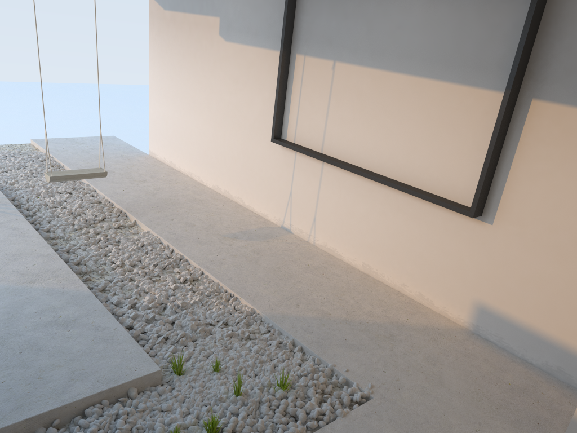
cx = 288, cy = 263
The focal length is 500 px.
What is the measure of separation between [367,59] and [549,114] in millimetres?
1311

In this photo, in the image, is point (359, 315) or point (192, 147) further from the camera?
point (192, 147)

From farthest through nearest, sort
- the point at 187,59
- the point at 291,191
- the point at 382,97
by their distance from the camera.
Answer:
the point at 187,59 → the point at 291,191 → the point at 382,97

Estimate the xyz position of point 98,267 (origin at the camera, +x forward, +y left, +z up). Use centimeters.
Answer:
(358, 137, -3)

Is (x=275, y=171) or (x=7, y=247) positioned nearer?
(x=7, y=247)

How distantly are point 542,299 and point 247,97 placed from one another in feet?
9.97

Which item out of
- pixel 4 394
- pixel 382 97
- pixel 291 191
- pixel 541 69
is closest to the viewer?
pixel 4 394

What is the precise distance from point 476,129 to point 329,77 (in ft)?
4.20

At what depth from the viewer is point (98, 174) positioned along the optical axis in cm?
414

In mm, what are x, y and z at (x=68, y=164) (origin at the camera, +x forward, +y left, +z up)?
(5494, 2430, 1089)

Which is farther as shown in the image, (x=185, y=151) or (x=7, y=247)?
(x=185, y=151)

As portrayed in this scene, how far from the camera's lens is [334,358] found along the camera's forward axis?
2.83 m

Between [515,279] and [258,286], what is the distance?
166 cm

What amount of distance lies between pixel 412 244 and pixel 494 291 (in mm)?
648

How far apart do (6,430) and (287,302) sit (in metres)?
1.79

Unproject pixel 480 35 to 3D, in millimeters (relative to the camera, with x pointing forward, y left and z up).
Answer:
(2832, -1096, 1299)

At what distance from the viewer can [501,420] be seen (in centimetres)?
253

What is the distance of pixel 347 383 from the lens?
2698 mm

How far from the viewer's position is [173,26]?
525 cm

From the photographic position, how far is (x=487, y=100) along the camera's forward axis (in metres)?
2.88

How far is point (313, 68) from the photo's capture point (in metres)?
3.85

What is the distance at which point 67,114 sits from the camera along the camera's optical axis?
11.1 meters

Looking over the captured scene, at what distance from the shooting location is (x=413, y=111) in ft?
10.7
